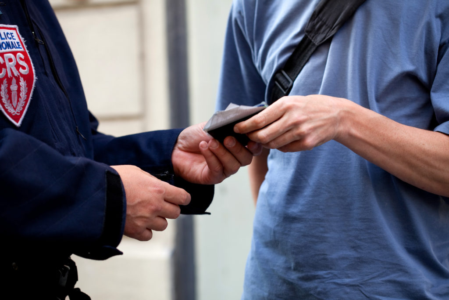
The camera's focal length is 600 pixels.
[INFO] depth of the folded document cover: 1.002 meters.
